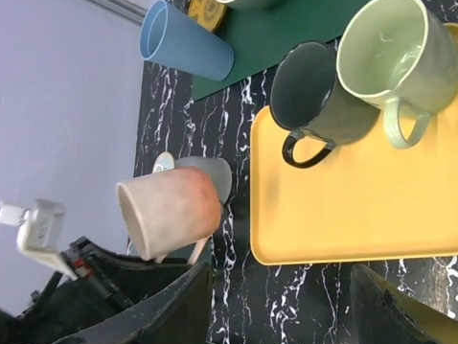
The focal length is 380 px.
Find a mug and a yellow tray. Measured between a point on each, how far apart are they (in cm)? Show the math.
Mug: at (400, 61), depth ≈ 37.6 cm
Yellow tray: at (378, 200), depth ≈ 39.7 cm
Gap in the image plane ≈ 14.0 cm
Depth gap = 39.7 − 37.6 = 2.1 cm
Straight-line distance = √(gap in the image plane² + depth gap²) = √(14.0² + 2.1²) = 14.2 cm
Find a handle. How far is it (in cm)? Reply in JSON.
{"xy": [393, 130], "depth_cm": 30.5}
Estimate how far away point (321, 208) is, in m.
0.452
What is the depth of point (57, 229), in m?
0.335
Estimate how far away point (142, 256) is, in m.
0.406
